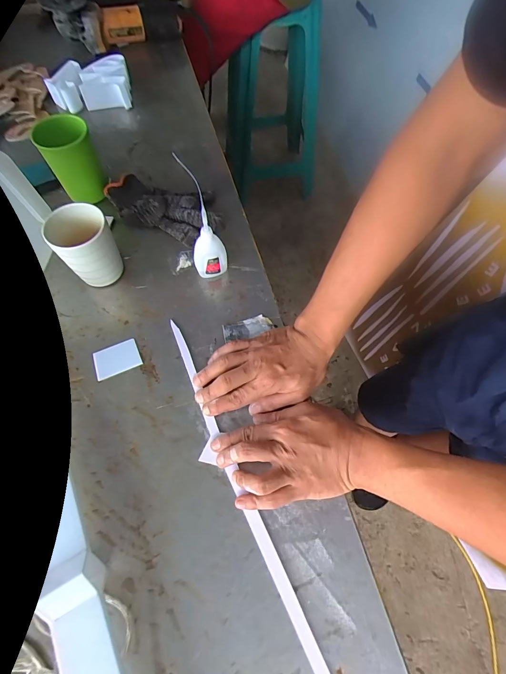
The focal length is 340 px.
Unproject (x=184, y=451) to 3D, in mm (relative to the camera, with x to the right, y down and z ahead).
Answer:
(-78, 130, 380)

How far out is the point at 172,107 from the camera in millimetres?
707

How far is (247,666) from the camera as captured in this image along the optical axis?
30.0 centimetres

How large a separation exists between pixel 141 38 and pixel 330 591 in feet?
3.648

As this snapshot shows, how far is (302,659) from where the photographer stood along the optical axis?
0.994 ft

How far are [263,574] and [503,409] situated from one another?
1.293ft

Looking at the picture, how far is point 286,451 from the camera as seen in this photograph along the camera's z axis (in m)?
0.339

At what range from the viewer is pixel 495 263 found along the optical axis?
79.2cm

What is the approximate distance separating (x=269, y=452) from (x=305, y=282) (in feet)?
3.713

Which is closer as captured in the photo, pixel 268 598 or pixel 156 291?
pixel 268 598

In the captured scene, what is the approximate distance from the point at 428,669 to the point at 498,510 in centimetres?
102.4

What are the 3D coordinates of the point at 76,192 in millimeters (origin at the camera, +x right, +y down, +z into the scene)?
(-279, -230, 533)

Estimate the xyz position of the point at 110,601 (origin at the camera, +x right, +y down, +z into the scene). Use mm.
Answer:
(-135, 251, 318)

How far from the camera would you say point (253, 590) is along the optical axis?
323 mm

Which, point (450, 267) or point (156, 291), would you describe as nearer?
point (156, 291)

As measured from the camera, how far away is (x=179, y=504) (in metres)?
0.357

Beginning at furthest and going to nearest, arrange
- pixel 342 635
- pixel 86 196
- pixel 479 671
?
pixel 479 671, pixel 86 196, pixel 342 635

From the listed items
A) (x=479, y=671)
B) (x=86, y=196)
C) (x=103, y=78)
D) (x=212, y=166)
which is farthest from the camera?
(x=479, y=671)

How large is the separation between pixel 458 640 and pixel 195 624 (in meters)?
1.019

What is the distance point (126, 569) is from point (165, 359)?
224mm

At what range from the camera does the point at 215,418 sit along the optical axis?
395 millimetres

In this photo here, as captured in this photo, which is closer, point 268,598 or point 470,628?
point 268,598

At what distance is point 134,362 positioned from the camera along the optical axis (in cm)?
42.6
